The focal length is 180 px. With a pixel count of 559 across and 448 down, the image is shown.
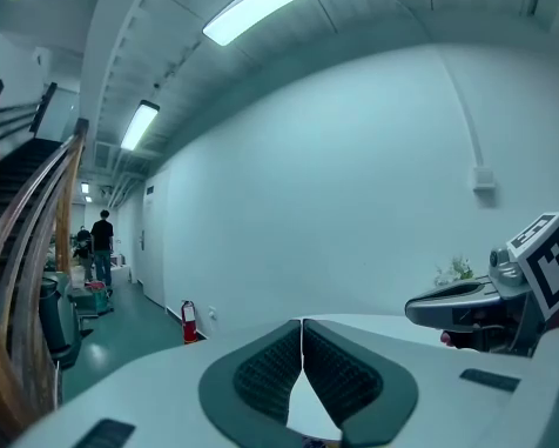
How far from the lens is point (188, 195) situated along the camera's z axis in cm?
189.2

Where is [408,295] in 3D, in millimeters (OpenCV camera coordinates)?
(557, 314, 623)

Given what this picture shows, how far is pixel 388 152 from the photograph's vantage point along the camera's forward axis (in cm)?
72.3

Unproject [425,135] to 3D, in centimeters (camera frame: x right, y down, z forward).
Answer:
(65.5, -41.8, 61.2)

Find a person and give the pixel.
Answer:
(102, 245)

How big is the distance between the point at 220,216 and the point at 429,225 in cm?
142.8

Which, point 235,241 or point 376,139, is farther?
point 235,241

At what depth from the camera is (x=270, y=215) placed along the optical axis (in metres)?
1.134

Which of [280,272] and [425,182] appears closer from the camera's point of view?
[425,182]

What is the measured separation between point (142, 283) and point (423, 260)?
426.3 centimetres

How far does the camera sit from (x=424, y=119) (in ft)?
2.010

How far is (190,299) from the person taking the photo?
1769 mm

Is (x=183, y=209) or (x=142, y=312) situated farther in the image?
(x=142, y=312)

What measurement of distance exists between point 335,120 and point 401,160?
0.440 meters

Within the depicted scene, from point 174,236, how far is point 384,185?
2250 millimetres

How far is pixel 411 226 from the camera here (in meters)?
0.644

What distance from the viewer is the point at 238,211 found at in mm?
1328

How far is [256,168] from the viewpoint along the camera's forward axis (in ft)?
4.100
